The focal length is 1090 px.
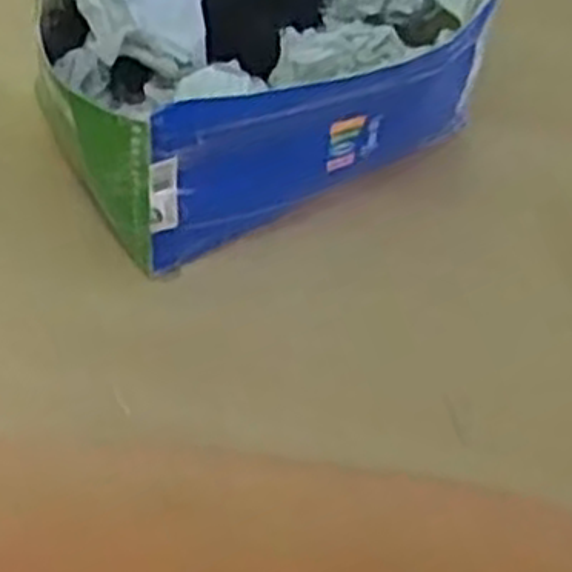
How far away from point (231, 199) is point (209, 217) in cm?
1.6

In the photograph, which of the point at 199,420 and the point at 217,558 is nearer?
the point at 217,558

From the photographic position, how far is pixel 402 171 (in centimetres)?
66.1

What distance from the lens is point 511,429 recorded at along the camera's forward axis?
1.956 ft

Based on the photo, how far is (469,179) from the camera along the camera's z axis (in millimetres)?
652

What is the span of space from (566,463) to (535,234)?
5.00 inches

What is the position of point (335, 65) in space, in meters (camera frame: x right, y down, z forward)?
(0.026, -0.117, 0.574)

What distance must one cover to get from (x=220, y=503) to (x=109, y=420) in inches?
10.50

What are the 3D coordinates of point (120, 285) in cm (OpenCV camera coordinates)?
(-9.2, 0.0, 60.0)

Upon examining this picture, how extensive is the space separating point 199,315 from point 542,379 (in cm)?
18.5

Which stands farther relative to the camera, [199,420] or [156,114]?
[199,420]

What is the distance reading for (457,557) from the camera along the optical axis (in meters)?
0.282

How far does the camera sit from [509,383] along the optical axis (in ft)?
1.973

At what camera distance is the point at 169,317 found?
0.596 metres

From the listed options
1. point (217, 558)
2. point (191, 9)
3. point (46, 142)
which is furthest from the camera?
point (46, 142)

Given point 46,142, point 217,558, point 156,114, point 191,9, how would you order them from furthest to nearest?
point 46,142, point 191,9, point 156,114, point 217,558

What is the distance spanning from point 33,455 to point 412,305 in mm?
337

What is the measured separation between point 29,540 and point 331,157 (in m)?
0.318

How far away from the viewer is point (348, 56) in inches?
22.66

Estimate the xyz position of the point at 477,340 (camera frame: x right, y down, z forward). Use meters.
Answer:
(0.102, 0.028, 0.605)

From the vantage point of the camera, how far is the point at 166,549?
12.02 inches

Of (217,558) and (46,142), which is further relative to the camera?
(46,142)

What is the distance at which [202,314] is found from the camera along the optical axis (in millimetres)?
601
